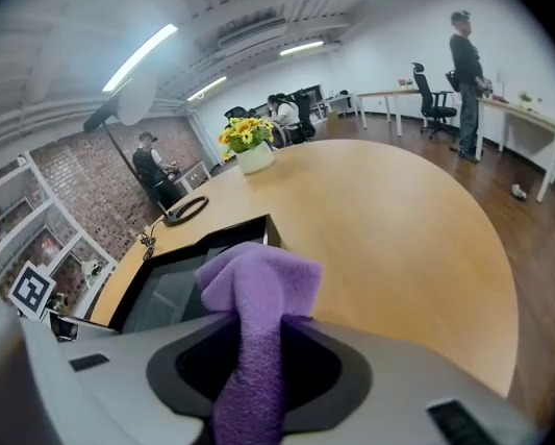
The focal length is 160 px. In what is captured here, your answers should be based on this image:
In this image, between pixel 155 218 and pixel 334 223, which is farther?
pixel 155 218

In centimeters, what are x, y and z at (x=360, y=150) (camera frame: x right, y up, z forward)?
(20.7, 17.9, 35.6)

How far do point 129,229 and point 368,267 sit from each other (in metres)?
2.81

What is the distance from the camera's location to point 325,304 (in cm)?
12.8

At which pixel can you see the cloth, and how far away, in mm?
[260, 285], 93 mm

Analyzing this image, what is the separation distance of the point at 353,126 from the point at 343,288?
437.8 cm

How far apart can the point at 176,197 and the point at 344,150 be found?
252.8 cm

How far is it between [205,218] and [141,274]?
20.2 centimetres

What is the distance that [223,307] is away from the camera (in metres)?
0.09

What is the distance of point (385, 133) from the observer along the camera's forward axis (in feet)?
8.06

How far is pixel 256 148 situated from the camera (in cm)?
47.6

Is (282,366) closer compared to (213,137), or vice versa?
(282,366)

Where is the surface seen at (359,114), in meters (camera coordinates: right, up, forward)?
(2.604, 3.382, 4.189)

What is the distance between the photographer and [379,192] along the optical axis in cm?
21.8

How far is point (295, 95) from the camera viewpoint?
231.1 cm

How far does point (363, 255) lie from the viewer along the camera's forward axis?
0.15 m

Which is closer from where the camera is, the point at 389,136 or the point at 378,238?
the point at 378,238

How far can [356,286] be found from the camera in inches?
5.17
